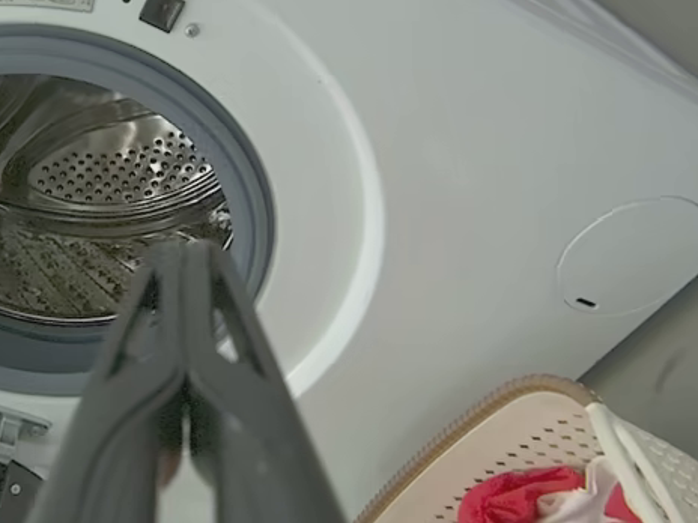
Q1. Can you tell me which is farther away, the point at (611, 486) or the point at (667, 454)?
A1. point at (611, 486)

Q2. Can you tell me which is farther away, the point at (695, 426) or the point at (248, 93)?
A2. point at (695, 426)

Q3. Can you tell me which is farther away, the point at (530, 96) or the point at (86, 110)?
A3. point at (86, 110)

Q4. At what distance from the camera does the point at (492, 343) appear (m)? Number only.
A4. 0.637

